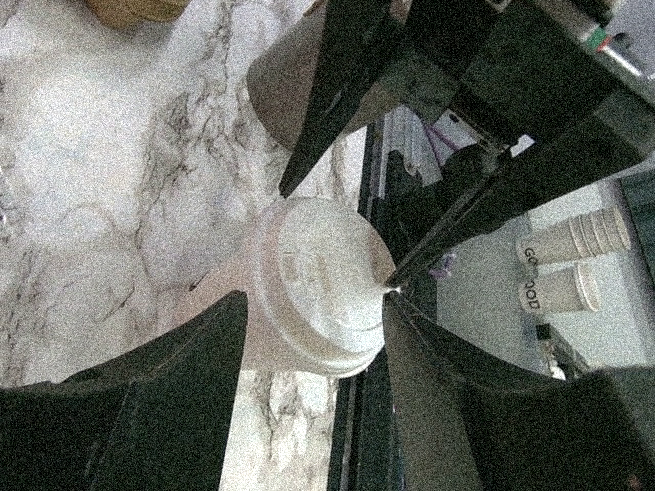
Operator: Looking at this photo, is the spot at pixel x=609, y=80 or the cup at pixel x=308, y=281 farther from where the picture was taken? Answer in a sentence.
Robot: Of the spot at pixel x=609, y=80 and the cup at pixel x=308, y=281, the more remote from the camera is the cup at pixel x=308, y=281.
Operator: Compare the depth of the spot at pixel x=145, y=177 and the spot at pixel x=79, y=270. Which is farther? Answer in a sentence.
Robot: Between the spot at pixel x=145, y=177 and the spot at pixel x=79, y=270, the more distant from the lens is the spot at pixel x=145, y=177.
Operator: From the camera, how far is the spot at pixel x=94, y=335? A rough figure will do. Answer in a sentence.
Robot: The estimated depth of the spot at pixel x=94, y=335 from the camera is 217 mm.
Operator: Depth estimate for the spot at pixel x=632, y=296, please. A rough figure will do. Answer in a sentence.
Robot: The spot at pixel x=632, y=296 lies at roughly 2003 mm from the camera.
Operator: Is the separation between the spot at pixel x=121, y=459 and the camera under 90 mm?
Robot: Yes.
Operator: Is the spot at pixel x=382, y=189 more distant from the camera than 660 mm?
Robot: No.
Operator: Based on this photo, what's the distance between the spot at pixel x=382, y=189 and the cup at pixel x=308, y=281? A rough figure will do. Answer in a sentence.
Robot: The spot at pixel x=382, y=189 and the cup at pixel x=308, y=281 sit about 334 mm from each other.
